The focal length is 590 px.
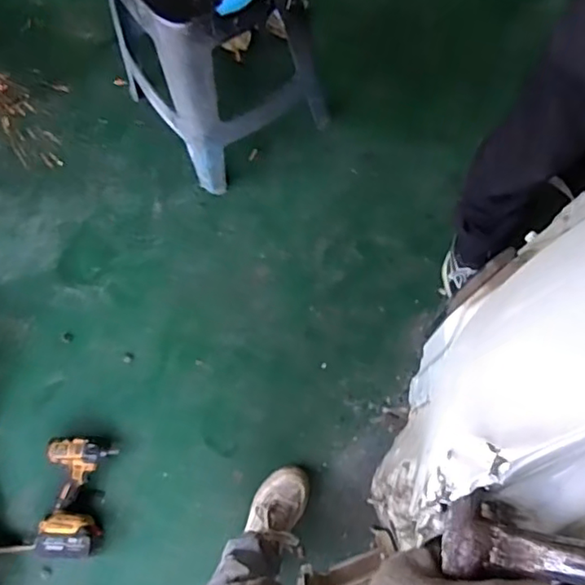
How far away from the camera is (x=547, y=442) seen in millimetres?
302

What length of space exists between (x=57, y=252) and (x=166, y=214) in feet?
0.911

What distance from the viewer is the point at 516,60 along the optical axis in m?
1.551

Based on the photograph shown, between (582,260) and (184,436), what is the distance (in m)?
1.121

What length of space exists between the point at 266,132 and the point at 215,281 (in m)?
0.407

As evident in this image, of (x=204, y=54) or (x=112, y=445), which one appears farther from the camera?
(x=112, y=445)

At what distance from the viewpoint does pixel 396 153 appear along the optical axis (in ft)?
4.803

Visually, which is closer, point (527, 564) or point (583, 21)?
point (527, 564)

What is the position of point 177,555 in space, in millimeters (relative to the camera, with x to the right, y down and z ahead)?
(-256, 588, 1285)

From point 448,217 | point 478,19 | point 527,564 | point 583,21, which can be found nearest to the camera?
point 527,564

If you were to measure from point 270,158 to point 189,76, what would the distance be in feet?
1.304

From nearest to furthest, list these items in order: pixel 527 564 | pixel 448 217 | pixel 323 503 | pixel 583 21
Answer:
pixel 527 564 → pixel 583 21 → pixel 323 503 → pixel 448 217

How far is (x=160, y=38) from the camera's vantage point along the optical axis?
43.49 inches

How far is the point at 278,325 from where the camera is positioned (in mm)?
1408

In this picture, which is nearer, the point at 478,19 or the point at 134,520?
the point at 134,520

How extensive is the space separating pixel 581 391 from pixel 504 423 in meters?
0.047

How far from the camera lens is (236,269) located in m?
1.451

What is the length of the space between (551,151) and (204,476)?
0.967 m

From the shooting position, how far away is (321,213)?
58.50 inches

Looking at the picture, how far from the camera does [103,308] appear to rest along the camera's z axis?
143.8cm

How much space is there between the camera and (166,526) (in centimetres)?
129.5

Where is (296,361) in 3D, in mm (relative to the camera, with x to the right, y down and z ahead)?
(13, 165, 1376)

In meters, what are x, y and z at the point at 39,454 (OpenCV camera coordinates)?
(-0.572, 0.372, 1.357)
